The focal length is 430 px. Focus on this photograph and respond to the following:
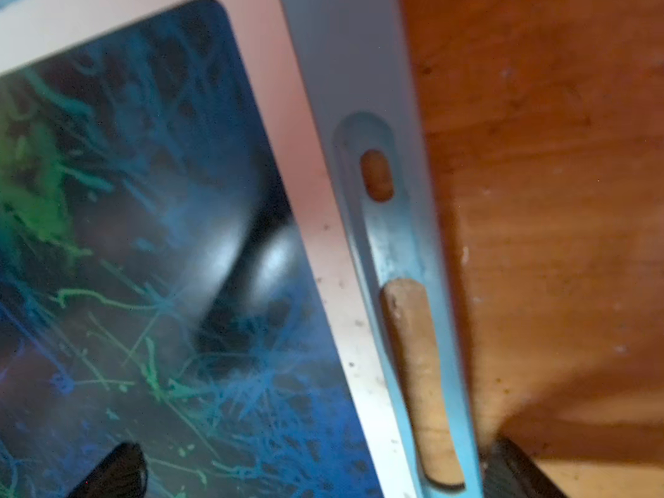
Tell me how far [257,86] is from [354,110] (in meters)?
0.016

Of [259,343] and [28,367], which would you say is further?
[28,367]

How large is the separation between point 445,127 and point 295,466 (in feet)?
0.310

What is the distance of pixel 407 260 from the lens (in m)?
0.080

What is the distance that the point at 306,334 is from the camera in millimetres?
94

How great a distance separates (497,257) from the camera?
77mm

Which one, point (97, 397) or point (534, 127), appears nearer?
point (534, 127)

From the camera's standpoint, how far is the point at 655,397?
8.3 centimetres

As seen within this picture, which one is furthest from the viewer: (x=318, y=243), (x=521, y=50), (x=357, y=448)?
(x=357, y=448)

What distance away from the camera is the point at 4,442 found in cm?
16.0

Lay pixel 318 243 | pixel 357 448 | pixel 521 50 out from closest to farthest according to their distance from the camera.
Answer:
pixel 521 50, pixel 318 243, pixel 357 448

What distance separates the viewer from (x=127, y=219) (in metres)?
0.089

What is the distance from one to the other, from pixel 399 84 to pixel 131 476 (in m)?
0.090

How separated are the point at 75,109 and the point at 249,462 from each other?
0.097 meters

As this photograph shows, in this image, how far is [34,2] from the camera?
0.231ft

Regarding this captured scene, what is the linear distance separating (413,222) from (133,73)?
0.055 meters

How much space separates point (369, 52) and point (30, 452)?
0.591ft

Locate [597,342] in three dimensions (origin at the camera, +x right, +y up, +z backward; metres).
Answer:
(0.048, -0.016, -0.080)

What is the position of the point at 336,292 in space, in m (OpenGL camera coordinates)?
(0.001, -0.008, -0.086)

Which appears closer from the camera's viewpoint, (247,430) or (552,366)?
(552,366)

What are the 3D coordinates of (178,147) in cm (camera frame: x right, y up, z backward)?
(-2.9, 1.8, -7.7)

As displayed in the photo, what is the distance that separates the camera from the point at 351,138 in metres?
0.070

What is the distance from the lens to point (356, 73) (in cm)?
6.5
